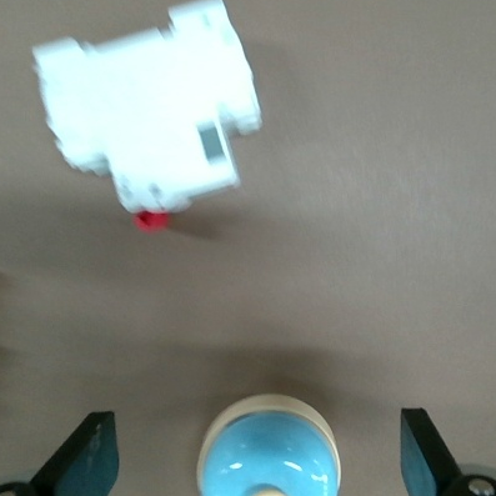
Prompt: left or right: which way must the white breaker be moved to line up with the gripper?
Response: right

Prompt: To widen the gap from the white breaker, which vertical direction should the gripper move in the picture?
Response: down

